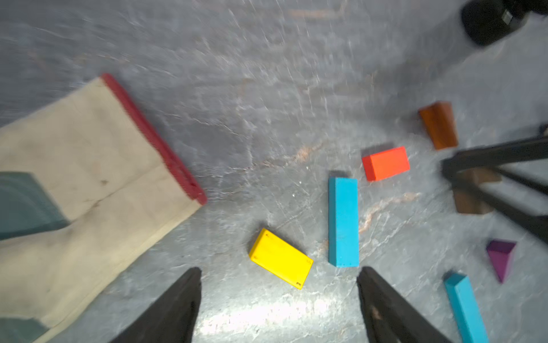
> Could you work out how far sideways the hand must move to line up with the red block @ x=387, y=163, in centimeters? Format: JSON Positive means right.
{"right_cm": 13.8}
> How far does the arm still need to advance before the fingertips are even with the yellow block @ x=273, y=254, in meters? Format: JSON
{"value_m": 0.067}
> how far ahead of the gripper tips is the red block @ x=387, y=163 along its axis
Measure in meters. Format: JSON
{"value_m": 0.154}
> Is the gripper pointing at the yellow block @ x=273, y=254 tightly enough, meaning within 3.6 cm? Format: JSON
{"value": false}
